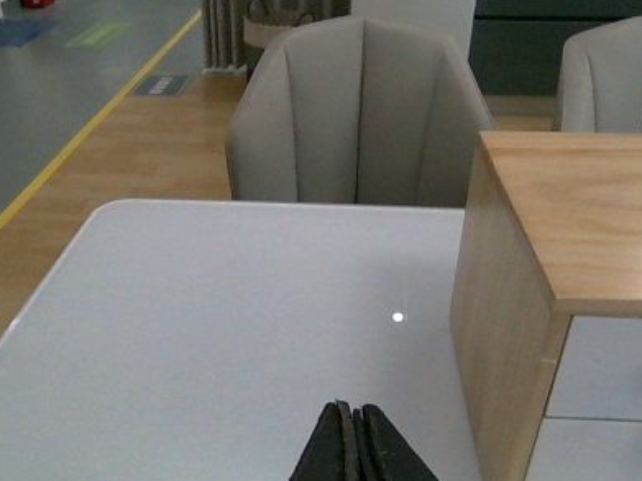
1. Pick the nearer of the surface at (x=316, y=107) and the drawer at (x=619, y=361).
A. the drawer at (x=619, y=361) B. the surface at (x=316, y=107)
A. the drawer at (x=619, y=361)
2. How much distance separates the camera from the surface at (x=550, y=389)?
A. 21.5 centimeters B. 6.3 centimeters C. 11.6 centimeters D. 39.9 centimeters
D. 39.9 centimeters
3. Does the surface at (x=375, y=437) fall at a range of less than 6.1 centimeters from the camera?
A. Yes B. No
B. No
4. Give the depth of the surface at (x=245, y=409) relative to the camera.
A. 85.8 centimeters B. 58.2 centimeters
B. 58.2 centimeters
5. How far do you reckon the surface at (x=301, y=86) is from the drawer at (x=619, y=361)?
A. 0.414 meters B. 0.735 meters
B. 0.735 meters
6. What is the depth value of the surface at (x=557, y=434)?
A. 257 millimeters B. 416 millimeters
B. 416 millimeters
